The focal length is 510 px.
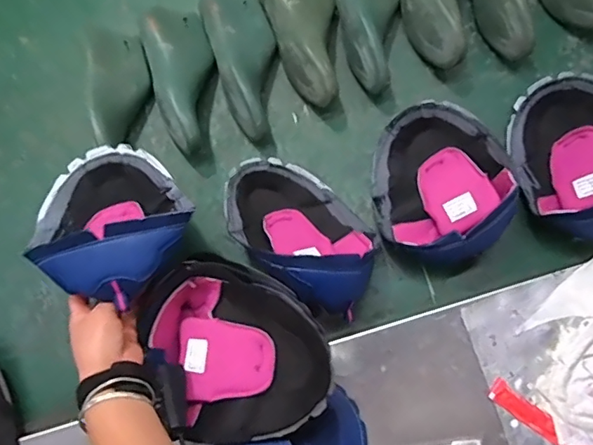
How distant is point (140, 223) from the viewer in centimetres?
52.3

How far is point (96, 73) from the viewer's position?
26.22 inches

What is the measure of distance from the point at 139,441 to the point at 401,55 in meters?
0.586

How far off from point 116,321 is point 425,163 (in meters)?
0.416

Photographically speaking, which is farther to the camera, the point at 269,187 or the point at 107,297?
the point at 269,187

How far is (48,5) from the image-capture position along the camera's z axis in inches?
29.40

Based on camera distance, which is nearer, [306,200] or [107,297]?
[107,297]

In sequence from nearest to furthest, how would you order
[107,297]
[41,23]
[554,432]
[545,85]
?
[107,297]
[554,432]
[545,85]
[41,23]

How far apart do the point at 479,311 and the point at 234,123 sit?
0.404 metres

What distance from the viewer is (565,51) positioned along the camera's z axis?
719 millimetres

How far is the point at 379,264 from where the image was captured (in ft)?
2.202

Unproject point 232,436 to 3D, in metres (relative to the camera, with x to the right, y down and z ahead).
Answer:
(-0.065, 0.218, 0.526)

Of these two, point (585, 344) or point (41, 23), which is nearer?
point (585, 344)

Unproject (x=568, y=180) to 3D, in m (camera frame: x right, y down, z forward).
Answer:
(0.345, -0.053, 0.653)

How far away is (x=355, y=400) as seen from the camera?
0.613m

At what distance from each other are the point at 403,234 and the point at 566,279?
0.203 metres

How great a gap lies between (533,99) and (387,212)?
0.249 meters

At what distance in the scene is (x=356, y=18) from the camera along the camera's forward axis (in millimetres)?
663

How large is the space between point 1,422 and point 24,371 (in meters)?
0.060

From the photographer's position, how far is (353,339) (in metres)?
0.620

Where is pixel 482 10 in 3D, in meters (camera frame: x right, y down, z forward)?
(0.258, -0.294, 0.715)

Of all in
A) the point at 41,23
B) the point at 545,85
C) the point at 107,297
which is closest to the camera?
the point at 107,297

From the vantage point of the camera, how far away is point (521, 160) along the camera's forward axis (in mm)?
677
